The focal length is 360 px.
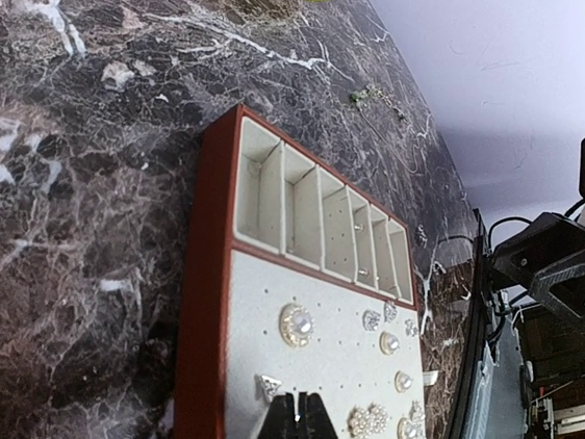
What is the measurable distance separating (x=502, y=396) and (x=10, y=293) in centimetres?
63.3

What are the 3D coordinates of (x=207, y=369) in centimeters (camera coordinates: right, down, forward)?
(-2.5, 4.4, 9.7)

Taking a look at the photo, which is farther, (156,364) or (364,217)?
(364,217)

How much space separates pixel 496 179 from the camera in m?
0.669

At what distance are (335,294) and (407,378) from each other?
2.72 inches

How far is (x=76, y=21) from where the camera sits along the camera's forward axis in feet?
0.365

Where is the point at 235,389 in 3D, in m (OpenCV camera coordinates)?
(-0.017, 0.050, 0.096)

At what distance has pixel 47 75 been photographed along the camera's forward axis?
0.321ft

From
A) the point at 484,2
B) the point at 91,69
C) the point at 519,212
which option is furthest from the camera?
the point at 519,212

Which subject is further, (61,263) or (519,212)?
(519,212)

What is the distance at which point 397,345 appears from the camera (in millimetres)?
166

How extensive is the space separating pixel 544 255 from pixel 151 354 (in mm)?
280

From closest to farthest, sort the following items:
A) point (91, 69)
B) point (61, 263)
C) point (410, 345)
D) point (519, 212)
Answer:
point (61, 263) < point (91, 69) < point (410, 345) < point (519, 212)

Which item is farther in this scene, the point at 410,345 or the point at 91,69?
the point at 410,345

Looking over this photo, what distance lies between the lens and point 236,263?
0.114m

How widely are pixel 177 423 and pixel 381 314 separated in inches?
4.49

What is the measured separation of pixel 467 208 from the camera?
61.1 centimetres

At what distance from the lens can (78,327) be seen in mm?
87

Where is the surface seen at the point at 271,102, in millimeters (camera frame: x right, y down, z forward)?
(-12, -69, 202)

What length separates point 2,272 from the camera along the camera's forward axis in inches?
2.91

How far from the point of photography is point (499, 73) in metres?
0.590

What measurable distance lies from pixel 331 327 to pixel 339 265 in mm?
37

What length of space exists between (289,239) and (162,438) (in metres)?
0.097
